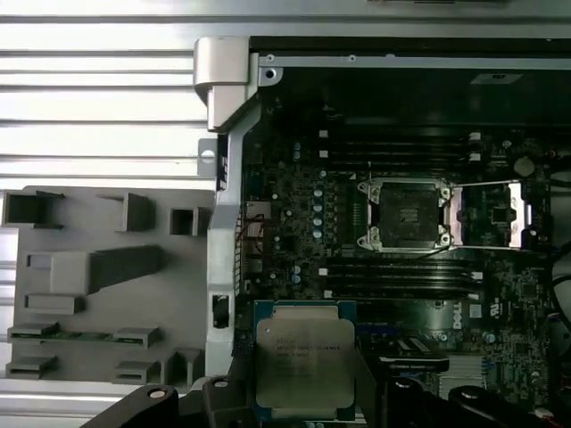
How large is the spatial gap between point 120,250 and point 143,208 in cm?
7.8

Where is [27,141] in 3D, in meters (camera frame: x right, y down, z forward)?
(-0.289, -0.086, 0.395)

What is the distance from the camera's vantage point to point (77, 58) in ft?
1.303

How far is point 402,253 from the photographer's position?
355mm

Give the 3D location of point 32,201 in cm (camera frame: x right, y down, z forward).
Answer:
(-26.9, -1.7, 37.5)

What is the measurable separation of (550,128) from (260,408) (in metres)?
0.388

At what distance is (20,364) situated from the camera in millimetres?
356

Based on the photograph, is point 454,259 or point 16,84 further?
point 16,84

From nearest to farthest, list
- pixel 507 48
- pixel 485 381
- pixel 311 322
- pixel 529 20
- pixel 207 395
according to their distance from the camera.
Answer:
pixel 207 395 < pixel 311 322 < pixel 507 48 < pixel 485 381 < pixel 529 20

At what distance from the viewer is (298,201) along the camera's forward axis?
1.182 feet

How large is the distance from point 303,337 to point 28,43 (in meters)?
0.462

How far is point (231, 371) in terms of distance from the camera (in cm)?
12.3

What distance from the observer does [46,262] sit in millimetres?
373

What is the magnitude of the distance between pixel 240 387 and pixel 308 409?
5.8 centimetres

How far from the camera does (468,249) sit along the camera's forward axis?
1.160 ft

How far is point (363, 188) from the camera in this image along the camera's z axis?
0.358 m

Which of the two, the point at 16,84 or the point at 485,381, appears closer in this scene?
the point at 485,381

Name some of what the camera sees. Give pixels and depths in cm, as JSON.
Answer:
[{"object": "cpu", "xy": [303, 361], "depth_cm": 15.1}]
